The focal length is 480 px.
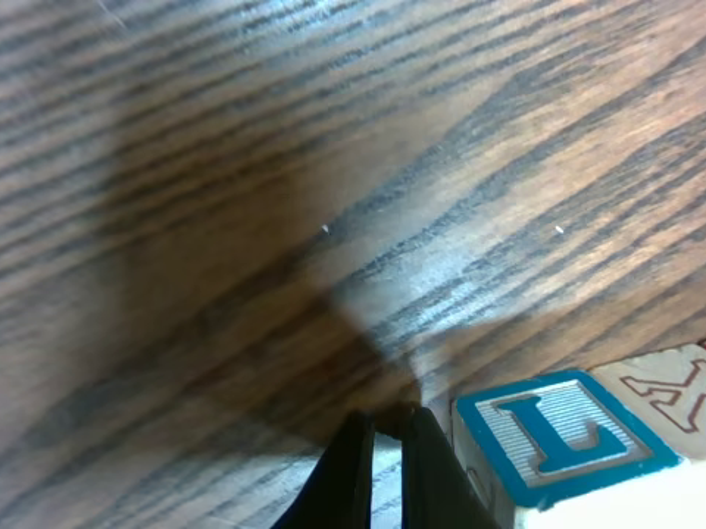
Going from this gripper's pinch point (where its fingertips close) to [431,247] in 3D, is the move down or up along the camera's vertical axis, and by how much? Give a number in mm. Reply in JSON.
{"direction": "up", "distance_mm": 37}

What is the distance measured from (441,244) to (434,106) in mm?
24

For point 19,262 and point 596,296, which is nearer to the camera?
point 19,262

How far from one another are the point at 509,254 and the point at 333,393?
0.043m

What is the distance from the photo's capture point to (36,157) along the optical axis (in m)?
0.070

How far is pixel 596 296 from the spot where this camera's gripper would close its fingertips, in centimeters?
5.4

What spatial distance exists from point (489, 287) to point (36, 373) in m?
0.080

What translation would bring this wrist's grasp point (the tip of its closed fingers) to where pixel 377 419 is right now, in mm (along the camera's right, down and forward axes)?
(1, -3, 1)

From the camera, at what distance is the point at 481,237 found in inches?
3.40

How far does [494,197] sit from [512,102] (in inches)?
0.64

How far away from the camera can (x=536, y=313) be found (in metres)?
0.094

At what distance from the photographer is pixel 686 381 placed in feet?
0.307

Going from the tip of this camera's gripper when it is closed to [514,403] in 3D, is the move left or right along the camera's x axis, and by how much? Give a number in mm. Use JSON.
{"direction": "right", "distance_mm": 28}

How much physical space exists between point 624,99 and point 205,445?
99 millimetres

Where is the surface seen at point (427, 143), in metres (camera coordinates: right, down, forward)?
(0.012, -0.020, 0.079)

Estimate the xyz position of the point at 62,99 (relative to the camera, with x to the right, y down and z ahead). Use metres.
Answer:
(-0.040, -0.023, 0.068)

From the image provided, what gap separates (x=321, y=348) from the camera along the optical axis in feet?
0.289

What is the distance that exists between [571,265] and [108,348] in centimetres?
8.5

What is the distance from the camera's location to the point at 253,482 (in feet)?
0.314

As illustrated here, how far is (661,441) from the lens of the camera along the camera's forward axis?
0.080 meters

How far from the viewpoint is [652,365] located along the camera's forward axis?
0.099 m

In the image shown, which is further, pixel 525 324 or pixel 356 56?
pixel 525 324

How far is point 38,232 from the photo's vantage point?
7.3cm

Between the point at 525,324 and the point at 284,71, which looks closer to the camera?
the point at 284,71

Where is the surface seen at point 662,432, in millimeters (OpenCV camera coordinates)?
(55, 30, 82)
